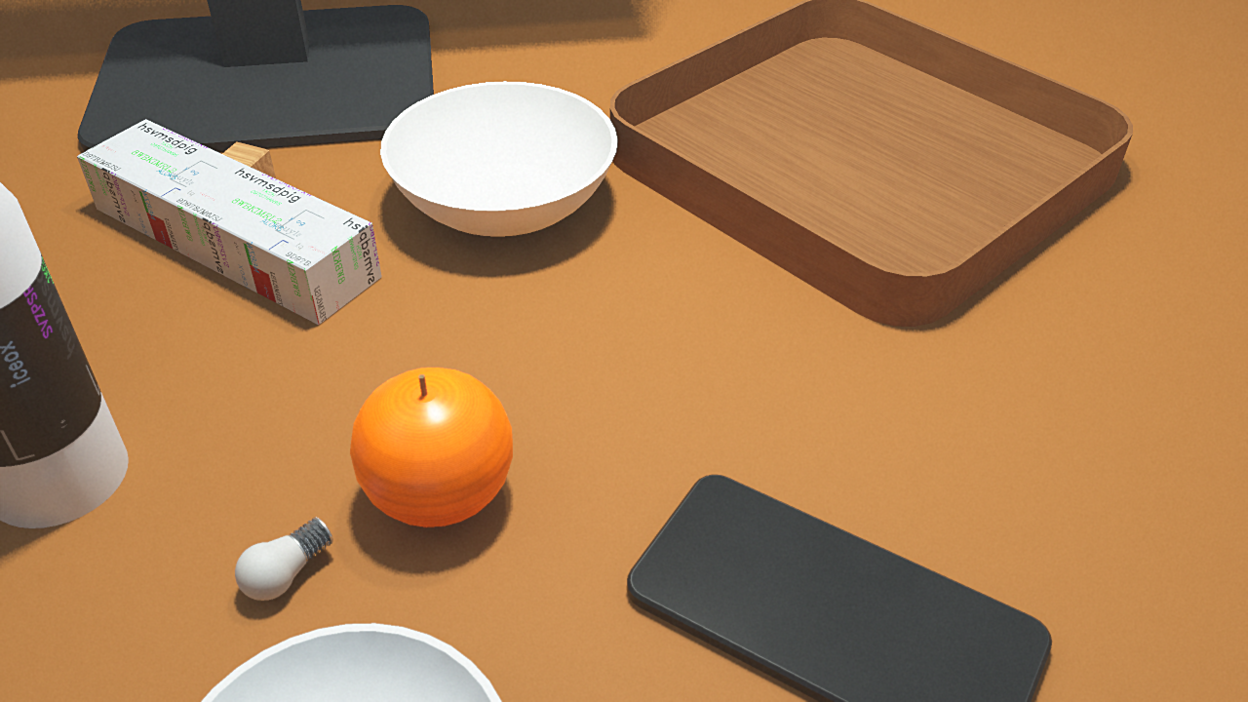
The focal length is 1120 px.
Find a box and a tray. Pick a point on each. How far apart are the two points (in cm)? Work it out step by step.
Box: pixel (233, 219), depth ≈ 58.4 cm
Tray: pixel (870, 153), depth ≈ 69.8 cm
Gap across the image ≈ 36.0 cm
Depth gap = 69.8 - 58.4 = 11.4 cm
Distance = sqrt(gap across the image^2 + depth gap^2) = sqrt(36.0^2 + 11.4^2) = 37.8 cm
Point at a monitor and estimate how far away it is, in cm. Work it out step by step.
Position in the image: (264, 74)
Edge pixels: (97, 76), (432, 76)
Span in the image = 432 - 97 = 335 px
Real span ≈ 22.1 cm
Depth = focal length * real span / span in the image = 1120 * 22.1 / 335 = 73.9 cm
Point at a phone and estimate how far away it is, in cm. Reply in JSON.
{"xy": [830, 605], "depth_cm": 44.9}
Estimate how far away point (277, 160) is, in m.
0.69
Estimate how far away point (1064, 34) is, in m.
0.82
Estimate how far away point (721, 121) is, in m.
0.72
